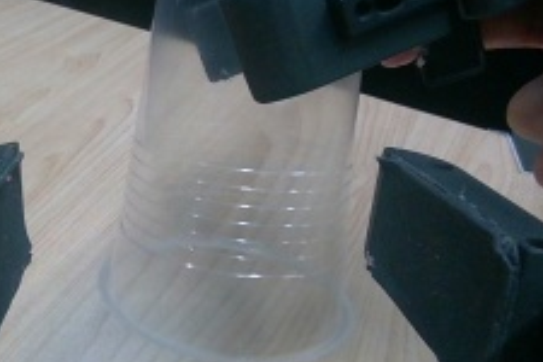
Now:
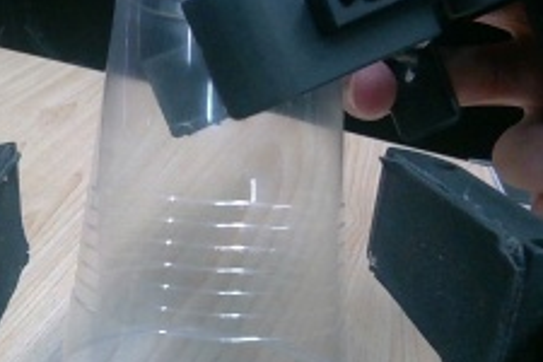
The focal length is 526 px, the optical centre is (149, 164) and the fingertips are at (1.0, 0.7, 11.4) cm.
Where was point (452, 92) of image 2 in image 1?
[481, 45]
